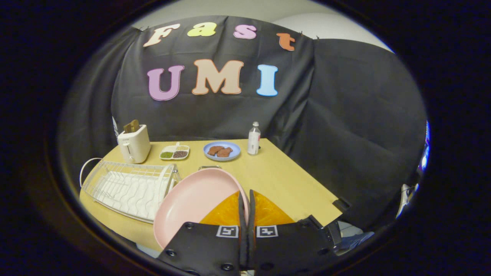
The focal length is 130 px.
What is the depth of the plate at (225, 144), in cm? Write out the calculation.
Actual span: about 20.8 cm
Edges: (203, 151), (240, 151)
Span in the image = 240 - 203 = 37 px
Distance = focal length * actual span / span in the image = 130 * 20.8 / 37 = 73.1 cm
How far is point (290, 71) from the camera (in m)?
0.90
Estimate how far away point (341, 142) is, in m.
0.73
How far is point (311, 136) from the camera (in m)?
1.02
